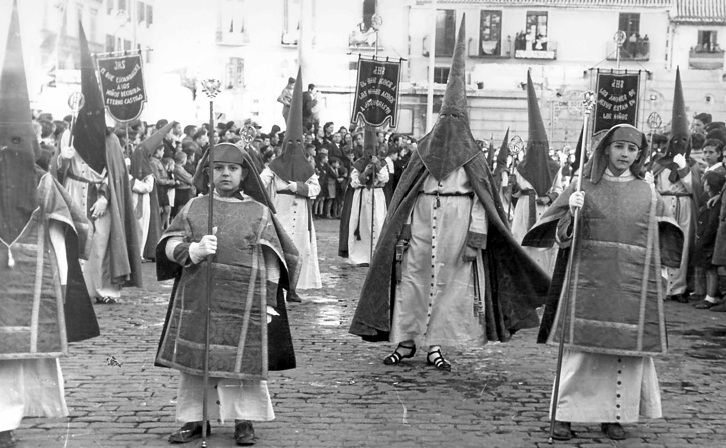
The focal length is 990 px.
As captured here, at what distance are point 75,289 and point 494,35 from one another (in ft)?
82.3

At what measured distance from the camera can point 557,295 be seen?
6102 mm

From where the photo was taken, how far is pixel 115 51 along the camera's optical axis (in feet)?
40.3

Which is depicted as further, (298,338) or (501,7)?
(501,7)

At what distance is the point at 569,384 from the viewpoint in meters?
5.91

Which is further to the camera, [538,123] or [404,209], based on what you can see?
[538,123]

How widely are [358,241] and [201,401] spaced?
933 cm

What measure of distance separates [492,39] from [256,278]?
24.9 m

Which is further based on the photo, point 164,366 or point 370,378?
point 370,378

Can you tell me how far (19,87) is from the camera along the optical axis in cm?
541

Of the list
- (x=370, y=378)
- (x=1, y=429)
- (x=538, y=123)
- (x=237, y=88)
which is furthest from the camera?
(x=237, y=88)

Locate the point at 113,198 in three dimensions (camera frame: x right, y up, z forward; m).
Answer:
(-2.65, 0.27, 10.49)

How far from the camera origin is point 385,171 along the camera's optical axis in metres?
14.5

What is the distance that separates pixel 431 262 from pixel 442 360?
0.81 m

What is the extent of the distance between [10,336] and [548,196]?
872 centimetres

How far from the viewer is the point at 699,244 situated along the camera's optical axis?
1223 cm

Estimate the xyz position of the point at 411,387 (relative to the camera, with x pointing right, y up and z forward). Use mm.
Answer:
(355, -1188, 7164)

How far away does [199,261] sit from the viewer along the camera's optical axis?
5.41 metres

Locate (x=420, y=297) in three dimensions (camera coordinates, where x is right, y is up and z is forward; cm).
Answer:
(45, -57, 768)

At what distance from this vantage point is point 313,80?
24016mm

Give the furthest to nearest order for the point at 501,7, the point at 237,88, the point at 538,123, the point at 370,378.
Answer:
the point at 501,7
the point at 237,88
the point at 538,123
the point at 370,378

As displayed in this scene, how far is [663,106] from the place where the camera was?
29188mm

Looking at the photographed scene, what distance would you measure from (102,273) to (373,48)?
40.3ft
